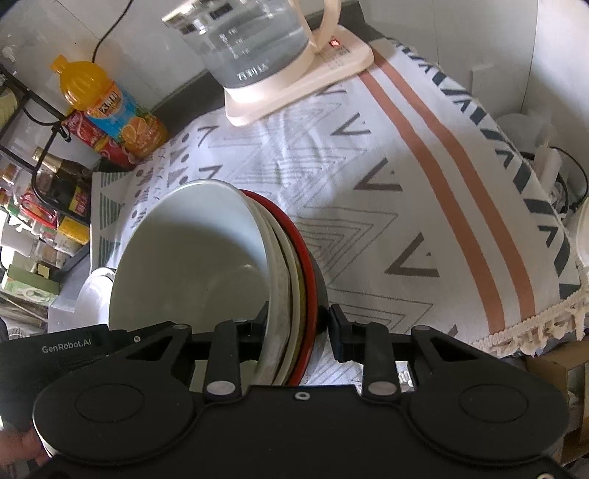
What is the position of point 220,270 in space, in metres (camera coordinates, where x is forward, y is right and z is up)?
(0.196, -0.060, -0.020)

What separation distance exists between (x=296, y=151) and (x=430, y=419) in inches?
11.75

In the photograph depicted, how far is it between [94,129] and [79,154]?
0.107m

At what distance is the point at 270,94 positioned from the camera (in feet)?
1.074

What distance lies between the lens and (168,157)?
421 millimetres

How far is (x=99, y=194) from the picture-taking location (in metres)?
0.412

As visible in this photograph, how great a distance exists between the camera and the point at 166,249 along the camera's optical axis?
179 mm

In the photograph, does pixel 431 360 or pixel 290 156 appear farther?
pixel 290 156

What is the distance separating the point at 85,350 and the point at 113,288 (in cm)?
5.2

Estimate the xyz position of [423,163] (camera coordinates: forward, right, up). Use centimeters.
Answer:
(23.7, 11.7, 7.7)

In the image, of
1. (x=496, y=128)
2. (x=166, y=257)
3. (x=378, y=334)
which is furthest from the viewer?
(x=496, y=128)

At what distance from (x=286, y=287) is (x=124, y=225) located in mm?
433

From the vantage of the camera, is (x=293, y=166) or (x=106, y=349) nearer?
(x=106, y=349)

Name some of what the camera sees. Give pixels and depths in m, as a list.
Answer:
- patterned cloth (386, 184): 0.245 m

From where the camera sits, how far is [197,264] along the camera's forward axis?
191 mm

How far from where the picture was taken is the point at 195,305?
194mm

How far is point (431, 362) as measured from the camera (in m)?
0.064

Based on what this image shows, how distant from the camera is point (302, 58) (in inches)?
11.90
